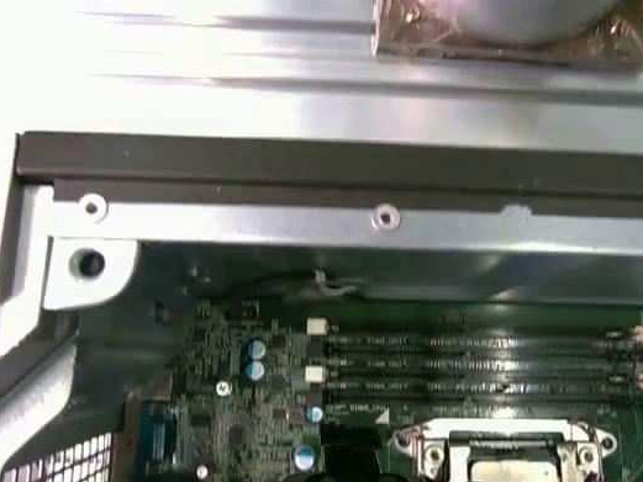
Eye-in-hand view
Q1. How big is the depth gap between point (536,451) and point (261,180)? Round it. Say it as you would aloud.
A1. Thirteen centimetres.

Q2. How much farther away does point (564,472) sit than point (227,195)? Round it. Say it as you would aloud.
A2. Thirteen centimetres.

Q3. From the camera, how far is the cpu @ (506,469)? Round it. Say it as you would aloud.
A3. Twenty-one centimetres.

